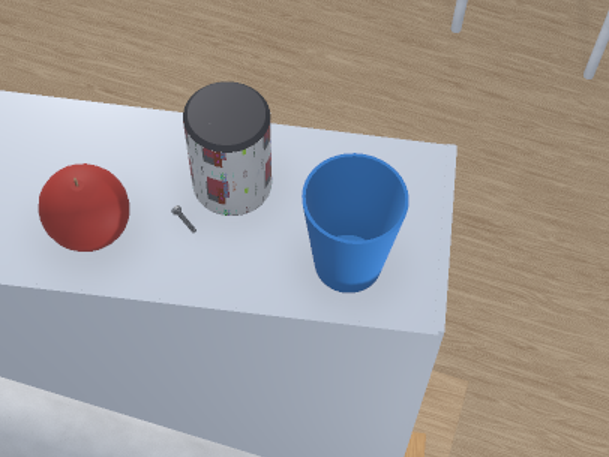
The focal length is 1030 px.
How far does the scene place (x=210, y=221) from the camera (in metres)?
0.965

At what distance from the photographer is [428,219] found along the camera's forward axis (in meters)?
0.971

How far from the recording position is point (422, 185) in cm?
99.0

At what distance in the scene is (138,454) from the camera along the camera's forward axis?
78.1cm

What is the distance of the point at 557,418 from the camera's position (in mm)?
2272

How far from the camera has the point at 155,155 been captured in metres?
1.001

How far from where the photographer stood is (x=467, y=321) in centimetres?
239.3

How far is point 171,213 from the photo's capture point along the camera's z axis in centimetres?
96.9

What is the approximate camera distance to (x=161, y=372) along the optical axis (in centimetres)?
106.3
